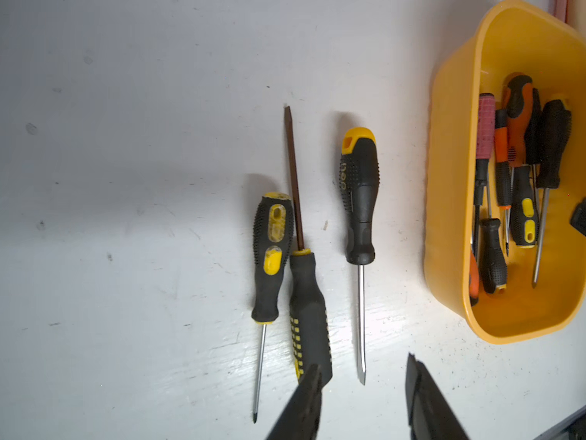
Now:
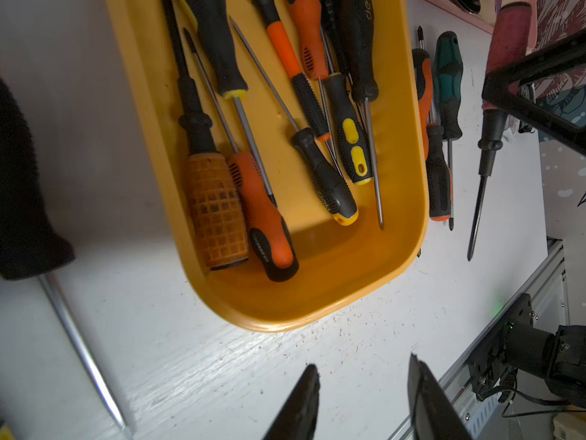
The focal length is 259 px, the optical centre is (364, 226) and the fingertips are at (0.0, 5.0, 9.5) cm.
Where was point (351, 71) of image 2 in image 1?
[540, 163]
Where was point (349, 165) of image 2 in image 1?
[520, 232]
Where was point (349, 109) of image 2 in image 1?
[530, 191]
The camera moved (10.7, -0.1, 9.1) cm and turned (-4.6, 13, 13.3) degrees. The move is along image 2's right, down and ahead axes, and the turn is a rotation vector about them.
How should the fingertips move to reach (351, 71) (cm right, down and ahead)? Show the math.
Match in image 1: (540, 163)
Lens distortion: small
Corrected for the turn = (540, 163) rotated by (4.6, -13, -13.3) degrees = (449, 119)
Disparity in x = 449 - 351 = 98 px
Pixels from centre = 449 - 364 = 85 px
Depth = (focal length * move right - pixels from centre * move ahead) / disparity = (259 * 10.7 - 85 * 9.1) / 98 = (2771.3 - 773.5) / 98 = 1997.8 / 98 = 20.4 cm
Right of the camera ≈ -1.0 cm
Down from the camera ≈ -11.5 cm
Offset = (right, down, depth) - fingertips = (-1.0, -11.5, 20.4) - (0.0, 5.0, 9.5) = (-1.0, -16.5, 10.9) cm
Between the fingers? no
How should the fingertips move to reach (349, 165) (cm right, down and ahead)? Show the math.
Match in image 1: (520, 232)
Lens distortion: small
Corrected for the turn = (520, 232) rotated by (4.6, -13, -13.3) degrees = (445, 185)
Disparity in x = 445 - 349 = 96 px
Pixels from centre = 445 - 364 = 81 px
Depth = (focal length * move right - pixels from centre * move ahead) / disparity = (259 * 10.7 - 81 * 9.1) / 96 = (2771.3 - 737.1) / 96 = 2034.2 / 96 = 21.2 cm
Right of the camera ≈ -1.3 cm
Down from the camera ≈ -4.7 cm
Offset = (right, down, depth) - fingertips = (-1.3, -4.7, 21.2) - (0.0, 5.0, 9.5) = (-1.3, -9.7, 11.7) cm
Between the fingers? no
